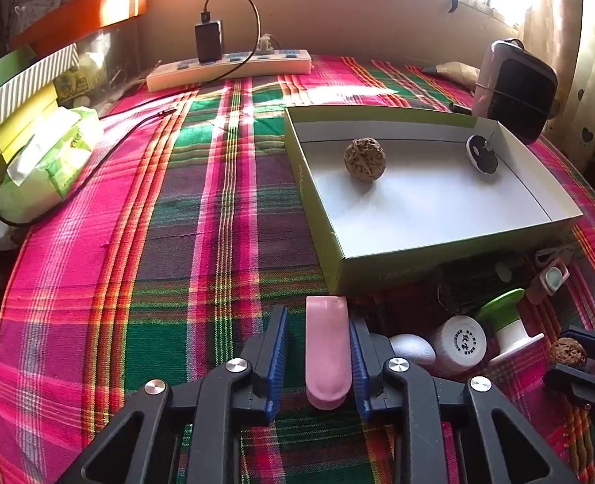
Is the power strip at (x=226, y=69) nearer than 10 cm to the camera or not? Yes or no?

no

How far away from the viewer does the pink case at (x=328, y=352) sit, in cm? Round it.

roughly 10 cm

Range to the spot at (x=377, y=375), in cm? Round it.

roughly 7 cm

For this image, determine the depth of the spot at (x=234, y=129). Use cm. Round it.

roughly 24 cm

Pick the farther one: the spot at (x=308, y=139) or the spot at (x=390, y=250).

the spot at (x=308, y=139)

